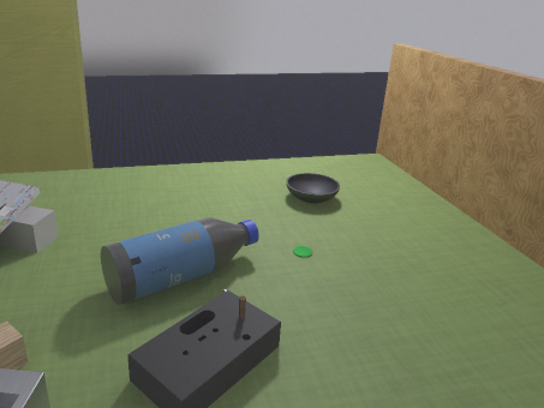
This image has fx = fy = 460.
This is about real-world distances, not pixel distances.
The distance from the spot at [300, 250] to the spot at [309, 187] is 7.3 inches.
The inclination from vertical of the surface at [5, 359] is 0 degrees.
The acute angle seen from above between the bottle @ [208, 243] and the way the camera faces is 50 degrees.
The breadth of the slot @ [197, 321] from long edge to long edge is 0.6 inches.
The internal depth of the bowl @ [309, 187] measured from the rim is 1.0 inches.
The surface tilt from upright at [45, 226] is 1 degree.
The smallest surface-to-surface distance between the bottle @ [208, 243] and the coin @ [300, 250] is 2.1 inches.
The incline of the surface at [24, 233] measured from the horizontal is 90 degrees.
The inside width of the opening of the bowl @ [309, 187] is 3.0 inches.
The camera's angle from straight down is 64 degrees.
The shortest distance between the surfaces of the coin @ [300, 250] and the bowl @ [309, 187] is 4.3 inches.
